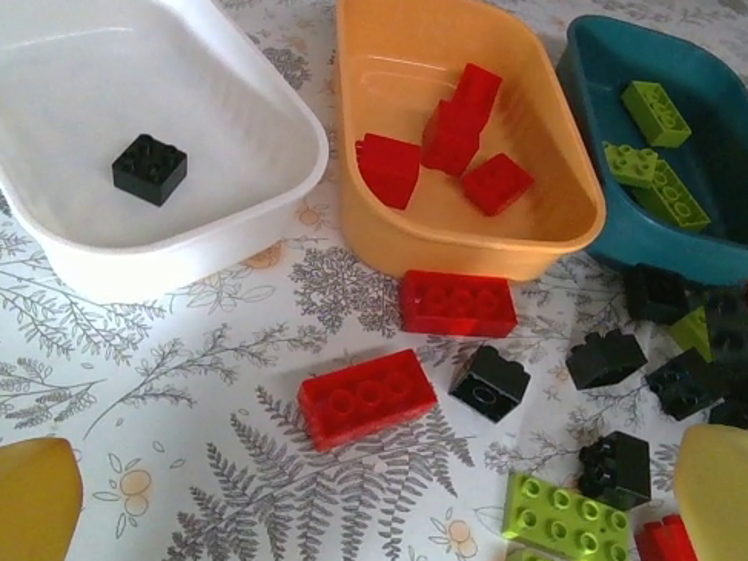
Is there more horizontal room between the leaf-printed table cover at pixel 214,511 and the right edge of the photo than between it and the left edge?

yes

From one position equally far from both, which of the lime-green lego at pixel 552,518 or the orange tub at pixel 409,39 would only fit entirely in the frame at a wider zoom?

the orange tub

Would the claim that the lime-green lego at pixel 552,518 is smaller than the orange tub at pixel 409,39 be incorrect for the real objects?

no

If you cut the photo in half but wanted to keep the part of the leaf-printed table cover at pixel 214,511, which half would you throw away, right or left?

right

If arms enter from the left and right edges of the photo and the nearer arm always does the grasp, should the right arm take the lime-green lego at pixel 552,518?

yes

